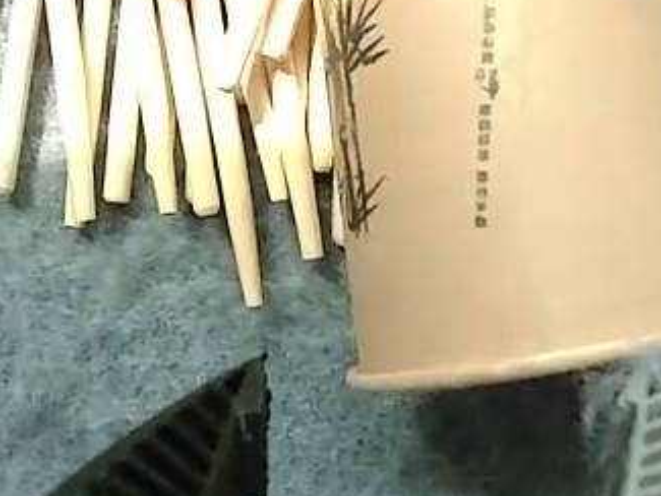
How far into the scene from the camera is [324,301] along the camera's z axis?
0.696ft

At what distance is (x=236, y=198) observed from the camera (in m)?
0.209

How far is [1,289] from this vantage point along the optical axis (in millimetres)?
222

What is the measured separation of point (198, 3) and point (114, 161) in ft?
0.134

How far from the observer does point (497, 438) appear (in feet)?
0.662

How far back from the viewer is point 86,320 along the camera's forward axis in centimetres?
22.0

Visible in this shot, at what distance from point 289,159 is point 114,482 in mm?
109

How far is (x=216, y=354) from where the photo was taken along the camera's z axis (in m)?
0.217

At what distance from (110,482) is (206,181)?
0.111 meters

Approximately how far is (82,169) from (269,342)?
0.059 meters

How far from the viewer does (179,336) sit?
21.8 cm

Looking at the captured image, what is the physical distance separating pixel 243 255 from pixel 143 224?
0.027 meters

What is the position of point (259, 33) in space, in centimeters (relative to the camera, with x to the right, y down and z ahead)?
(-1.6, -4.7, 20.1)

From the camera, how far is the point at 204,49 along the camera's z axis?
20.9 cm

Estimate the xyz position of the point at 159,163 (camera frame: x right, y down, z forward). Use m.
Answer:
(-0.039, -0.019, 0.211)

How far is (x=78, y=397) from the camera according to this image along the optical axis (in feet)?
0.724

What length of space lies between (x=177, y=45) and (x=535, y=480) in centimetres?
12.5

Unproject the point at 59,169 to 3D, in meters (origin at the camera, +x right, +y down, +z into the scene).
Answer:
(-0.065, -0.019, 0.219)
